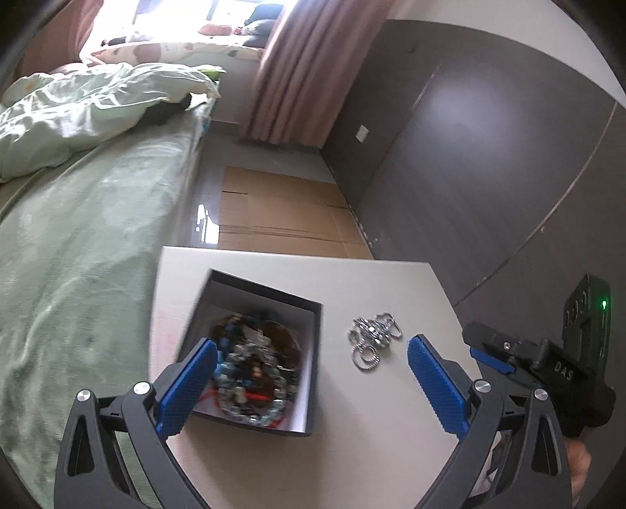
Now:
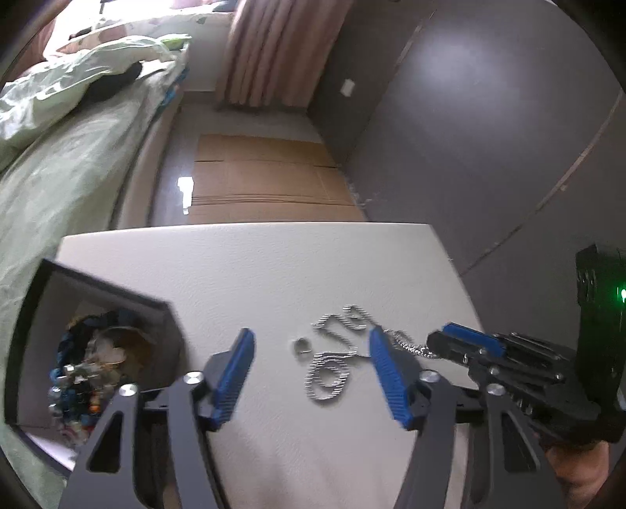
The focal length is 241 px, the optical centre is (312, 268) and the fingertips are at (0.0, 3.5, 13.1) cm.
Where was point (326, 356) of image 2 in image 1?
[366, 343]
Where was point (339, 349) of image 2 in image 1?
[373, 339]
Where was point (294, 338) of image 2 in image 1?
[348, 330]
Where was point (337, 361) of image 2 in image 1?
[372, 346]
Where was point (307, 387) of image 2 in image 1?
[356, 360]
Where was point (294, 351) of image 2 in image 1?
[348, 337]
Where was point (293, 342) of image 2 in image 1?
[348, 333]
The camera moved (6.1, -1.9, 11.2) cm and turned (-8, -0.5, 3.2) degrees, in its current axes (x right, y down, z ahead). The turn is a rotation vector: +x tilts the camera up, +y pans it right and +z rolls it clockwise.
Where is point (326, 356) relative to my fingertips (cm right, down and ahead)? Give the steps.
In image 1: (366, 343)
Lens distortion: small
With the camera's turn undone = (366, 343) rotated by (8, 0.5, -3.2) degrees = (370, 304)
Parallax in y = 304 − 356 = -52 px
Pixels from centre = 304 − 268 = 36 px
Depth = (focal length × move down − pixels from centre × move ahead) / parallax = (241 × (-1.9) − 36 × 11.2) / (-52) = (-457.9 − 403.2) / (-52) = -861.1 / (-52) = 16.6 cm
Right of the camera ≈ 1.0 cm
Down from the camera ≈ 6.4 cm
From the fingertips = (right, down, depth) − fingertips = (1.0, 6.4, 16.6) − (0.0, 3.5, 13.1) = (1.0, 2.9, 3.5) cm
Between the fingers? no
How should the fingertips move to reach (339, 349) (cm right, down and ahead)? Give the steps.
In image 1: (373, 339)
Lens distortion: small
With the camera's turn undone = (373, 339) rotated by (8, 0.5, -3.2) degrees = (376, 300)
Parallax in y = 300 − 349 = -49 px
Pixels from centre = 300 − 268 = 32 px
Depth = (focal length × move down − pixels from centre × move ahead) / parallax = (241 × (-1.9) − 32 × 11.2) / (-49) = (-457.9 − 358.4) / (-49) = -816.3 / (-49) = 16.7 cm
Right of the camera ≈ 1.9 cm
Down from the camera ≈ 5.9 cm
From the fingertips = (right, down, depth) − fingertips = (1.9, 5.9, 16.7) − (0.0, 3.5, 13.1) = (1.9, 2.4, 3.6) cm
Between the fingers? no
